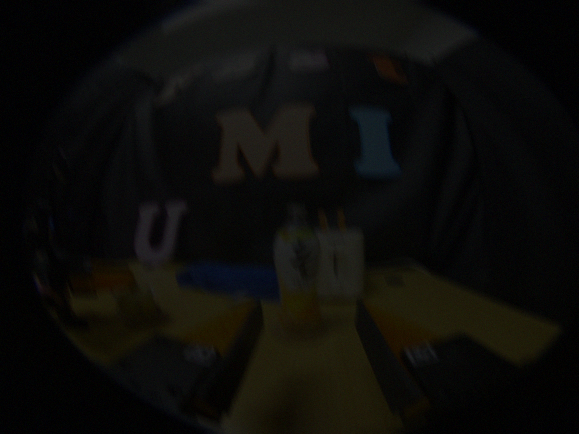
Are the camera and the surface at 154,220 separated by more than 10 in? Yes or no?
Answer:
Yes
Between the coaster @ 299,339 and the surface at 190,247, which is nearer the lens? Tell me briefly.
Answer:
The coaster @ 299,339 is the nearer one.
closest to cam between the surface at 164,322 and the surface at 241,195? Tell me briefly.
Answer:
The surface at 164,322 is in front.
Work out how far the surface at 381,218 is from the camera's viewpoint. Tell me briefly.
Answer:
Maybe 22.4 in.
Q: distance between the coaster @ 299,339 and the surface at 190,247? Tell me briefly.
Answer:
They're about 24.5 in apart.
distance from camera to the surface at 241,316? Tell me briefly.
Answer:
That's 4.7 in.
